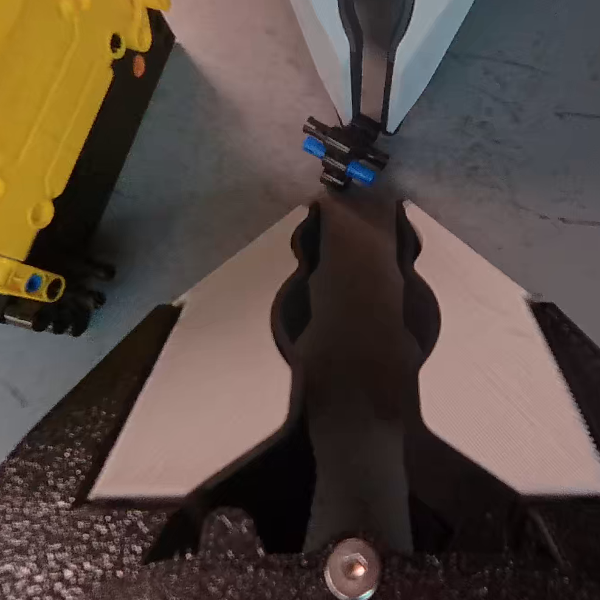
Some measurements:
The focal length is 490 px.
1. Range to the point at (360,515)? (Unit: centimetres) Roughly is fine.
14 centimetres
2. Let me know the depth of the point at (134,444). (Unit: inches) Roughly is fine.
3 inches
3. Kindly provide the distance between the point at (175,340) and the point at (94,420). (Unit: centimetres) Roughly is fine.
2 centimetres
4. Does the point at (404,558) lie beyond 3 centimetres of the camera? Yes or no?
yes
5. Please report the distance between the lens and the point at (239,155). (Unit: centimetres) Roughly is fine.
16 centimetres
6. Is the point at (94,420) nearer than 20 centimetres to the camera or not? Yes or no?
yes
